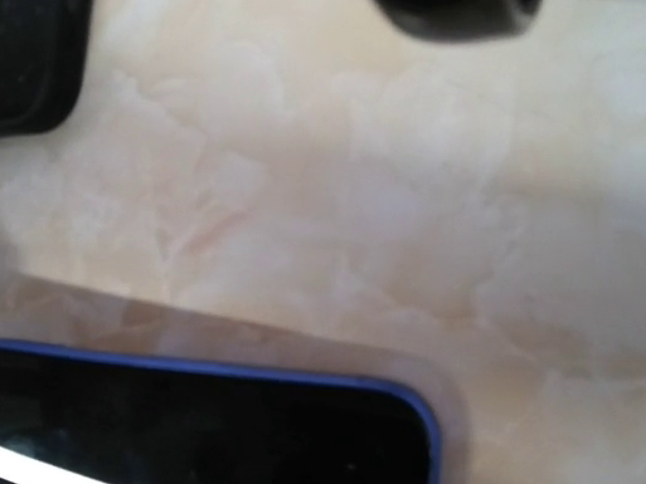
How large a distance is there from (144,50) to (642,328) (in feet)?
0.419

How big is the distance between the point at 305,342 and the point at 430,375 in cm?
2.7

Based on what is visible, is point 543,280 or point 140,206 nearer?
point 543,280

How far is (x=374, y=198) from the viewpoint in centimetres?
12.7

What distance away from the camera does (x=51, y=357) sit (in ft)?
0.432

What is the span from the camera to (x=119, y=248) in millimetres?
153

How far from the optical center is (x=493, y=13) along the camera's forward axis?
65mm

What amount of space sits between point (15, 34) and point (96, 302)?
84 millimetres

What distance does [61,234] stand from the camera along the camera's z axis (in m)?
0.162

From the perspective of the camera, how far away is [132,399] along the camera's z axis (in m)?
0.128

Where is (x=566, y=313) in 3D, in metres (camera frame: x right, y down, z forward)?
(0.043, 0.013, 0.110)

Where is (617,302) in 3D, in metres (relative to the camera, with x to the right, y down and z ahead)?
(0.051, 0.010, 0.107)

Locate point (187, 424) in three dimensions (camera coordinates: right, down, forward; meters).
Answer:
(-0.027, 0.037, 0.126)

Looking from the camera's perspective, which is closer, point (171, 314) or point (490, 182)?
point (490, 182)

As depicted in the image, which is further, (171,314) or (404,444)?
(171,314)

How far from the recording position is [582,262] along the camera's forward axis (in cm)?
11.0

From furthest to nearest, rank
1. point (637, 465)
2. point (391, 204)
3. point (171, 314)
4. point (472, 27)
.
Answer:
point (171, 314)
point (391, 204)
point (637, 465)
point (472, 27)

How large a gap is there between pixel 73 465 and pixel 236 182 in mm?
73

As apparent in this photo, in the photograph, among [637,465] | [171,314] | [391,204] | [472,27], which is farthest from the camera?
[171,314]

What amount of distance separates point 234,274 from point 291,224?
1.7cm

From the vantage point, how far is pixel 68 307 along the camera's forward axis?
160mm

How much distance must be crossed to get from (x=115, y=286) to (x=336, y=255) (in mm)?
60

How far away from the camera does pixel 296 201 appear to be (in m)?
0.134
